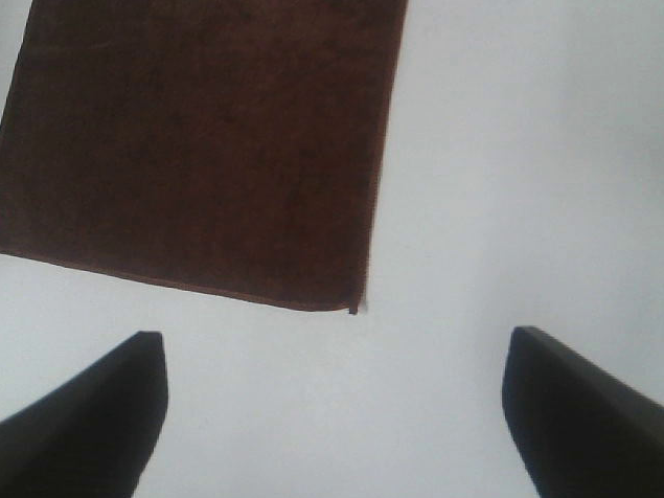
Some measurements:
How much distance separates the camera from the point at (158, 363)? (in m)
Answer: 0.117 metres
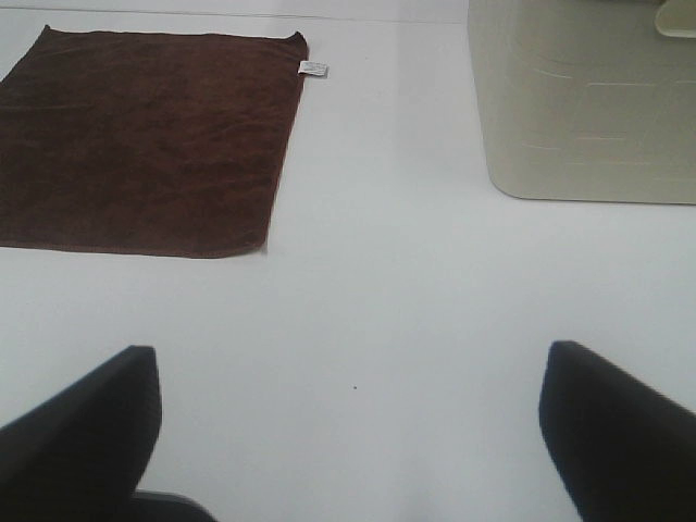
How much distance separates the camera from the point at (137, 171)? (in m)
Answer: 0.436 metres
